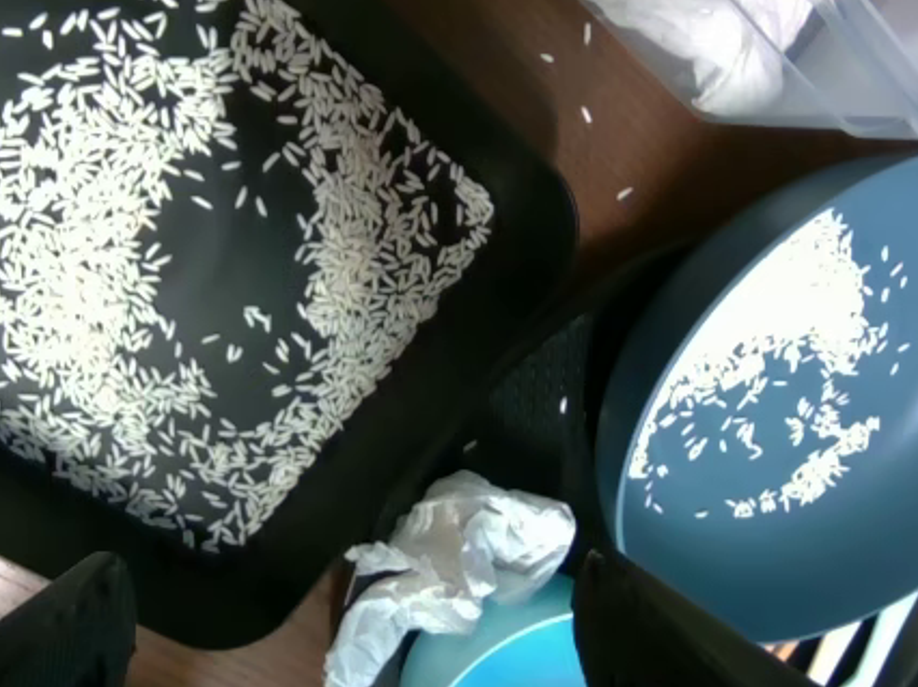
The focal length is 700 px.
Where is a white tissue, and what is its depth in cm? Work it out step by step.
Position in the image: (477, 545)
Endpoints: (399, 521), (466, 632)
Span in pixels = sqrt((466 - 399)**2 + (632 - 521)**2) = 130 px
Real span ~ 4.6 cm
Distance from the camera = focal length * real span / span in pixels = 700 * 4.6 / 130 = 24.8 cm
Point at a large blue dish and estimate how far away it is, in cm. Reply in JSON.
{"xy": [798, 571], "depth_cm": 30.2}
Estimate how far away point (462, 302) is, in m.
0.247
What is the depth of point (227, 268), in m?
0.227
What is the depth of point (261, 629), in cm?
22.3
